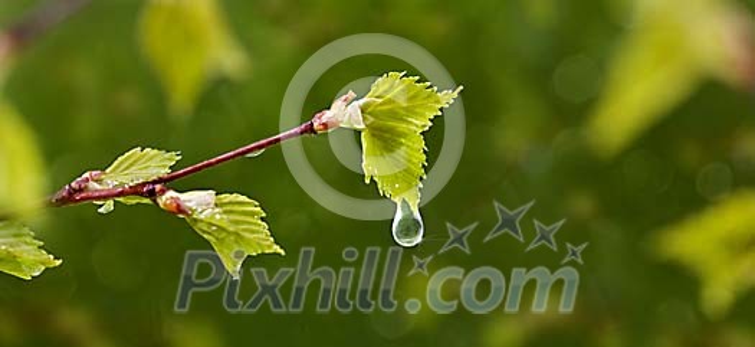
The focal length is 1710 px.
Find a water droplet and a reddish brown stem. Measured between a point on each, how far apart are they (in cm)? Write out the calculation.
Water droplet: at (407, 226), depth ≈ 22.0 cm
Reddish brown stem: at (160, 182), depth ≈ 17.7 cm
Offset across the image ≈ 2.7 cm
Depth offset = 22.0 − 17.7 = 4.3 cm
Straight-line distance = √(offset across the image² + depth offset²) = √(2.7² + 4.3²) = 5.1 cm
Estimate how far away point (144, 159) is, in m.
0.183
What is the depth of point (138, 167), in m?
0.183
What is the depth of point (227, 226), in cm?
17.8
